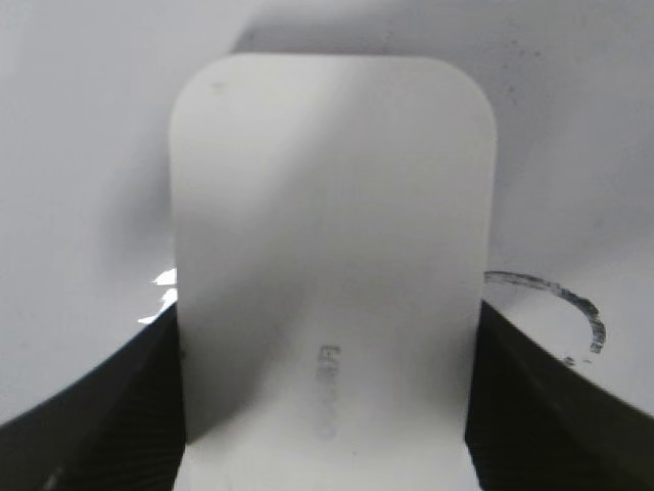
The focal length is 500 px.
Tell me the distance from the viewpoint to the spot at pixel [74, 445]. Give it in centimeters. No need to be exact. Depth: 7 centimeters.
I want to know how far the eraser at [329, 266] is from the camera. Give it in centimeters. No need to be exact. Its depth is about 10 centimeters.
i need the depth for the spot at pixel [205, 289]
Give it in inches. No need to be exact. About 4 inches.
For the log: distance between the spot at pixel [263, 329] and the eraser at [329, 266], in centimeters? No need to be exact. It comes to 2 centimeters.
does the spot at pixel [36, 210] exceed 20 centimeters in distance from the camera no
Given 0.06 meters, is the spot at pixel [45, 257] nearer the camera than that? no
